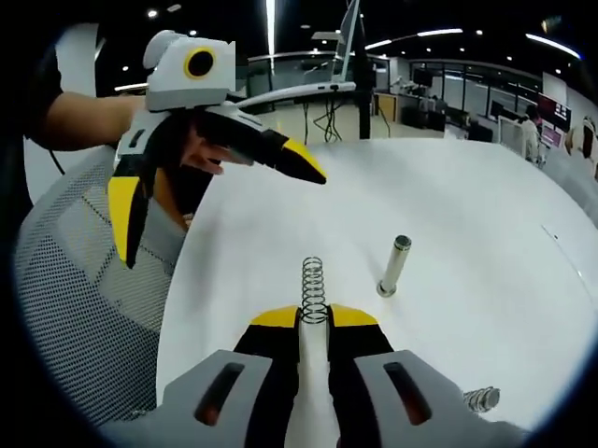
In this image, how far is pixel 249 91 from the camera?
14.396 feet

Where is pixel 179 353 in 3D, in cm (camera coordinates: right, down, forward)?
(-10.5, 11.0, 11.2)

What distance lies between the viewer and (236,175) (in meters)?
0.380

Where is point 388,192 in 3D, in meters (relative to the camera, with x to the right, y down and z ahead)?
(0.122, -0.042, 0.277)

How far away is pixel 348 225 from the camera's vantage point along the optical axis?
8.89 inches

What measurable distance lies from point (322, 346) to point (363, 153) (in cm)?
39.9

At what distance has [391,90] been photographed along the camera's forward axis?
168.82 inches

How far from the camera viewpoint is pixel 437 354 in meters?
0.098

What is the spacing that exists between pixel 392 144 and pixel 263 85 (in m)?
5.358

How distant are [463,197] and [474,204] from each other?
0.024 m

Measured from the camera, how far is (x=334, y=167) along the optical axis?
36.3 centimetres

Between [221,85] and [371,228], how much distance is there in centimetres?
21.3

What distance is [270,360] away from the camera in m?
0.055

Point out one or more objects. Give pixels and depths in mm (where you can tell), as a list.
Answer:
- pin (393, 266): 130 mm
- spring (314, 290)

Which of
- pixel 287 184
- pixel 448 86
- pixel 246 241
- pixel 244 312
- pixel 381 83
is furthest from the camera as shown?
pixel 381 83

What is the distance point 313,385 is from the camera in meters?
0.098

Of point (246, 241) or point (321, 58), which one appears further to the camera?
point (321, 58)

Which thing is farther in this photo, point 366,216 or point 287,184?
point 287,184
